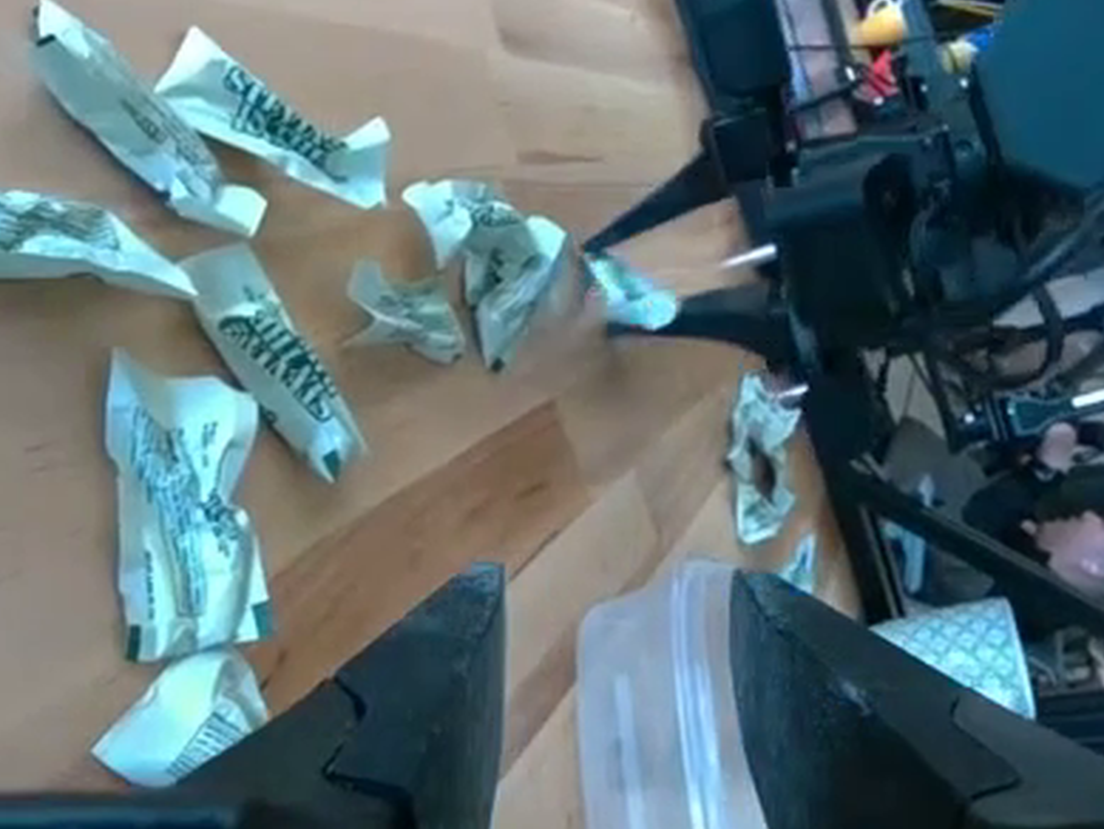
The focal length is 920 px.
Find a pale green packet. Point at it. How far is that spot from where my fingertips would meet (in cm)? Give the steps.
Where the fingertips would meet: at (631, 618), depth ≈ 11.0 cm
Pale green packet: at (177, 418), depth ≈ 18.5 cm
Ahead = object depth - fingertip depth = 18.5 - 11.0 = 7.5 cm
Right of the fingertips ≈ -8.5 cm
Down from the fingertips ≈ -2.7 cm
Distance = sqrt(ahead^2 + right^2 + down^2) = sqrt(7.5^2 + (-8.5)^2 + (-2.7)^2) = 11.7 cm
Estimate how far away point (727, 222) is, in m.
0.640
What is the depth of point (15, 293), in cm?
16.5
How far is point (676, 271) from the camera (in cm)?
51.2
